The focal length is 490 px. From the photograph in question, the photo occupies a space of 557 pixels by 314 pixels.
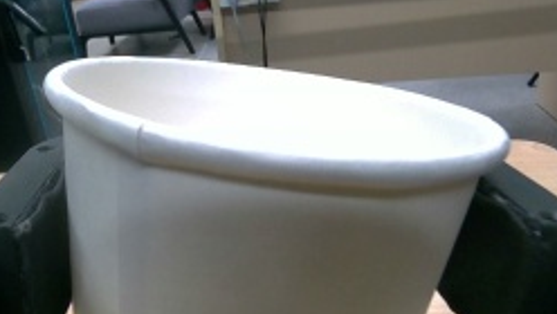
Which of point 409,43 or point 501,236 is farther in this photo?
point 409,43

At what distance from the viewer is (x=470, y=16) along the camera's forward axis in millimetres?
1408

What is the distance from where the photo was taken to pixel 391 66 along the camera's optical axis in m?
1.471

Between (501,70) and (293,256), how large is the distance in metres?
1.582

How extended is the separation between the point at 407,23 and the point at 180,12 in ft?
7.340

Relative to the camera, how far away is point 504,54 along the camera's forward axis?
4.798 feet

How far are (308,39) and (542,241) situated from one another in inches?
55.21

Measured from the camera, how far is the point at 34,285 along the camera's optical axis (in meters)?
0.066

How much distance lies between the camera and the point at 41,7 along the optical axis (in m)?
1.536

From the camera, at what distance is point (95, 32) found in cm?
303.7

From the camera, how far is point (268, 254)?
0.184 ft

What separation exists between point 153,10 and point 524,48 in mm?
2341

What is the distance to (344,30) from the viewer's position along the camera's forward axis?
4.653 feet

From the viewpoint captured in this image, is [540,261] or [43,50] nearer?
[540,261]

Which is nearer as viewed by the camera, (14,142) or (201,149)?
(201,149)

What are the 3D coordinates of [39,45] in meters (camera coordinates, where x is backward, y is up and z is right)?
(-1.511, 0.368, -0.790)

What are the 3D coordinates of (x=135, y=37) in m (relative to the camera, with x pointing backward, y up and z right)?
(-3.719, 0.950, -1.128)

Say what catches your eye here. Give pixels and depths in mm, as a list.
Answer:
- single white paper cup (263, 241): 55 mm
